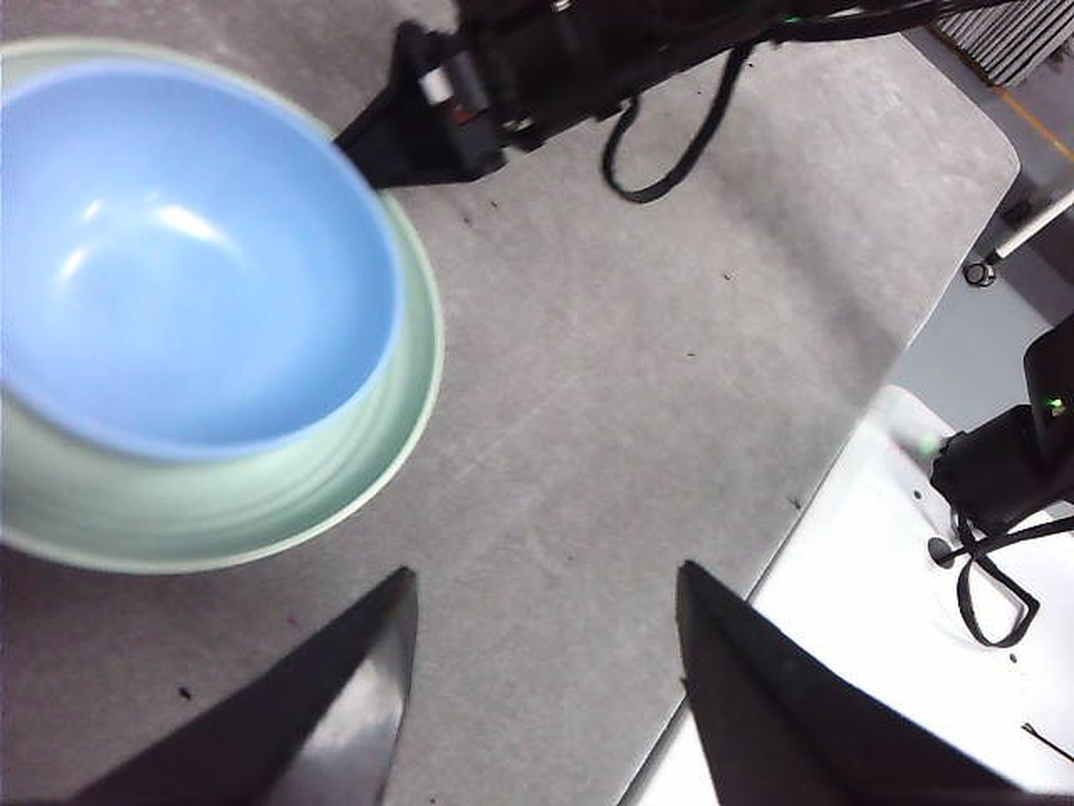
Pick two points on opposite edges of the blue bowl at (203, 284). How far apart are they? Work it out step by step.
Actual size ≈ 13.2 cm
Edges: (201, 73), (201, 459)
Apparent size = 459 − 73 = 386 px
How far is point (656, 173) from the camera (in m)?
0.534
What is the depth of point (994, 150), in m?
0.791
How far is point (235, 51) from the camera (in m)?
0.426
